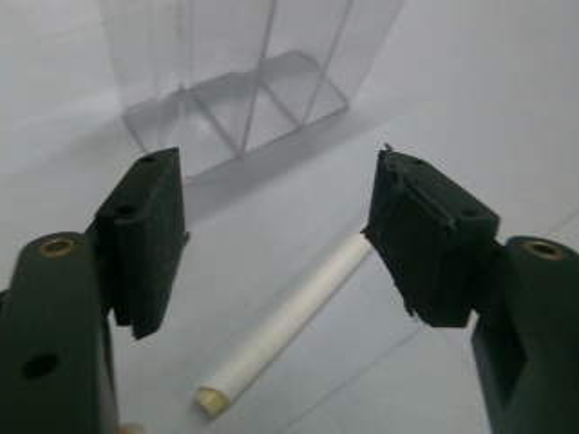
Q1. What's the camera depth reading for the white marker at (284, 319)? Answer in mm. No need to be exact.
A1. approx. 165 mm

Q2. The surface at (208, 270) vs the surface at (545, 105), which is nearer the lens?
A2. the surface at (208, 270)

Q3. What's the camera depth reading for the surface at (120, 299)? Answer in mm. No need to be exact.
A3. approx. 83 mm

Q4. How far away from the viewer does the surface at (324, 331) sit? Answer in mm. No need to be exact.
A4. approx. 174 mm

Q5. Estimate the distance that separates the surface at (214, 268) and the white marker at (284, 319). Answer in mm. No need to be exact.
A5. approx. 39 mm

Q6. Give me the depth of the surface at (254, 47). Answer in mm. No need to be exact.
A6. approx. 157 mm

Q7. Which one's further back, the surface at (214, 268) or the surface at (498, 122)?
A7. the surface at (498, 122)

